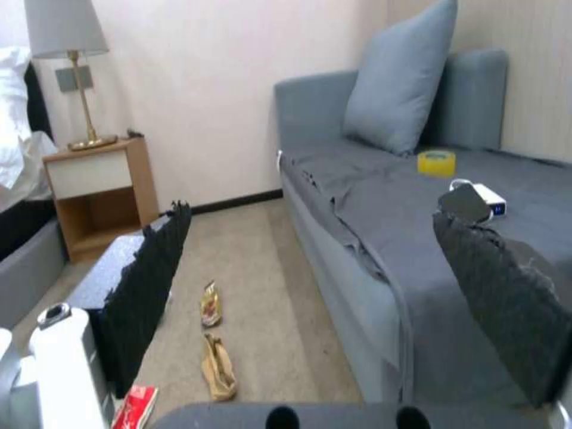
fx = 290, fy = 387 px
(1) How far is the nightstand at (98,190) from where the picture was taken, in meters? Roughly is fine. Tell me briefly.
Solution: About 1.50 m.
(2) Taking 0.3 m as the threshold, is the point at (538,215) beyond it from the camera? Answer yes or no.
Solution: Yes.
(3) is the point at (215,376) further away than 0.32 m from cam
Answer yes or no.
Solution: Yes.
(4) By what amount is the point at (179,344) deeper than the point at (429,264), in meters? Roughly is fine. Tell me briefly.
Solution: Close to 0.42 m.
